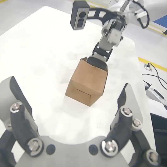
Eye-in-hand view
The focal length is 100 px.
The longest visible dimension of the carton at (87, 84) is 13.6 centimeters.
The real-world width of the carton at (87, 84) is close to 8.1 centimeters.
